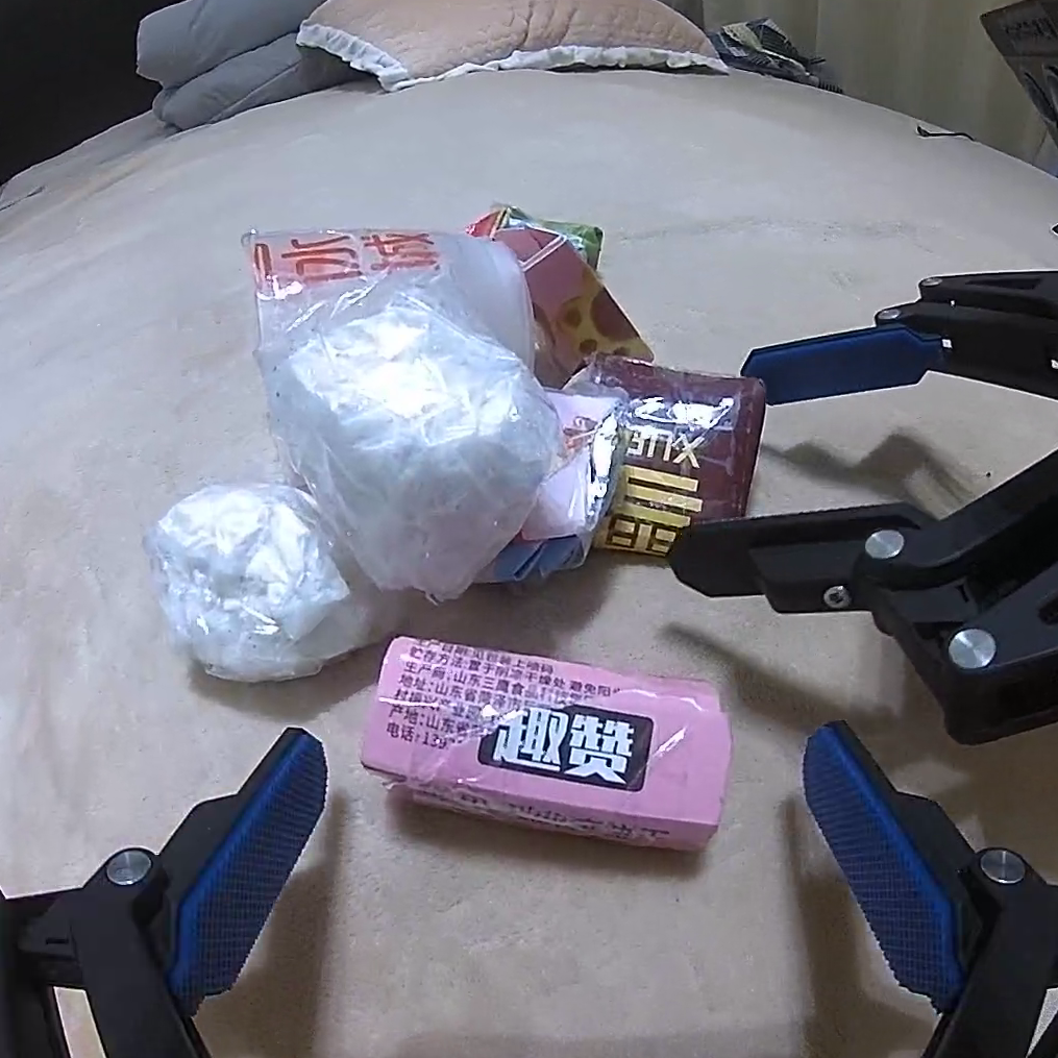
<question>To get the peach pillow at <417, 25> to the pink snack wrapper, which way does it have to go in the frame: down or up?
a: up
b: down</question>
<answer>b</answer>
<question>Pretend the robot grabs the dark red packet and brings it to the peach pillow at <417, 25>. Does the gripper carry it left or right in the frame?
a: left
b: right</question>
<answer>a</answer>
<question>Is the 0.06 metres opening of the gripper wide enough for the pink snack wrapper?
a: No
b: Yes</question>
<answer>b</answer>
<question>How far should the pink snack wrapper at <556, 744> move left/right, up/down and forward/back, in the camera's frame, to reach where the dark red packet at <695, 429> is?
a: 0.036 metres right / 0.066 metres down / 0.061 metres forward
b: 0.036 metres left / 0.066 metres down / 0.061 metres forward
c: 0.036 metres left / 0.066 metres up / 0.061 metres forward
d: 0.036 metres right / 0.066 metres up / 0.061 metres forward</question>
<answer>d</answer>
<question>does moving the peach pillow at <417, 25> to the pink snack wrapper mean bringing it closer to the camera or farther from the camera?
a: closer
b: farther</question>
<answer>a</answer>
